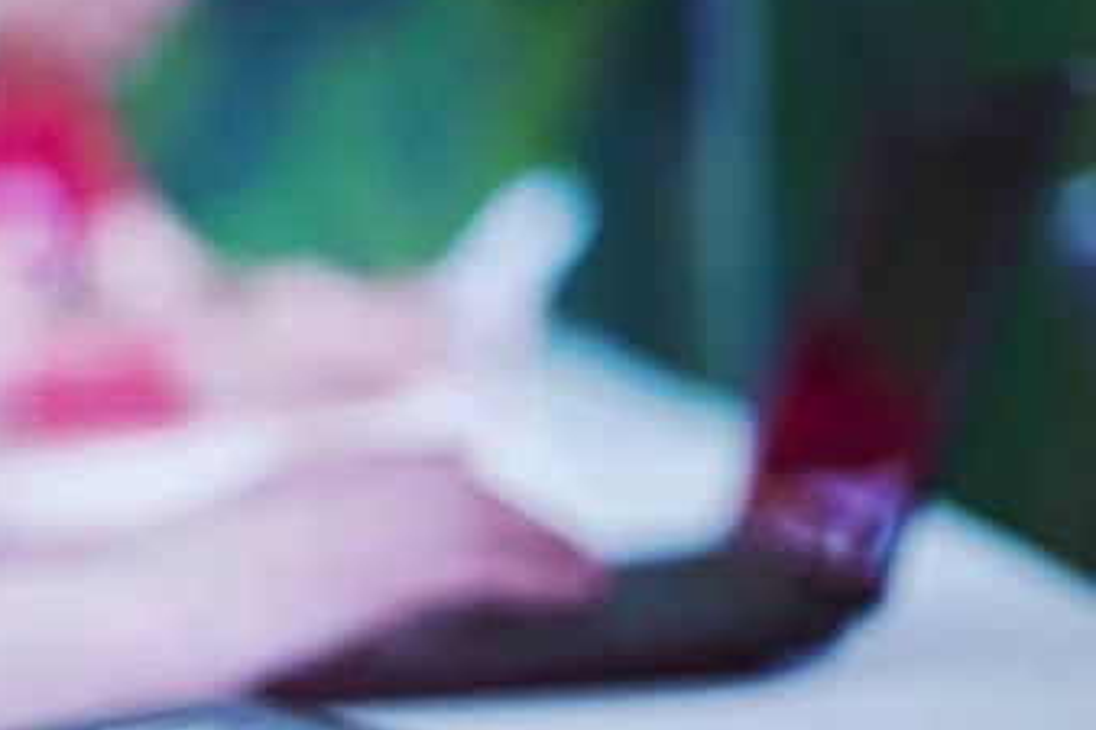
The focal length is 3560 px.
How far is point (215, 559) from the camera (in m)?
1.119
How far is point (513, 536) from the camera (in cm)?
118.1
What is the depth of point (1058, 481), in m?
1.654
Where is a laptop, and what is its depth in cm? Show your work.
Position in the image: (809, 426)
Edge pixels: (355, 699), (1081, 82)
Size in pixels = sqrt((1081 - 355)**2 + (699 - 82)**2) = 953 px
Actual size ~ 32.1 cm
Depth = focal length * actual size / size in pixels = 3560 * 32.1 / 953 = 119.9 cm
